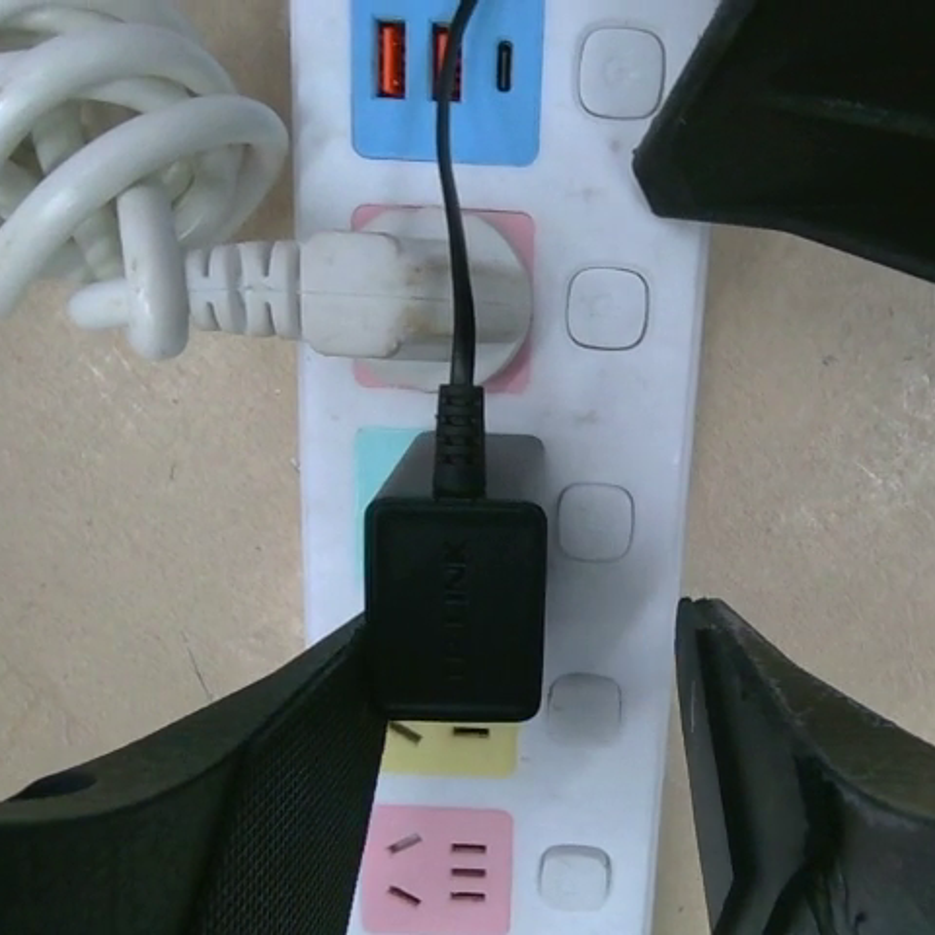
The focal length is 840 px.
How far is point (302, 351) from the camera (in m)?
0.161
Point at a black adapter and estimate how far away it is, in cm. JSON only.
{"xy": [450, 546], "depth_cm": 11.8}
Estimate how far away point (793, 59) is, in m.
0.110
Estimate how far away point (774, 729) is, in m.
0.098
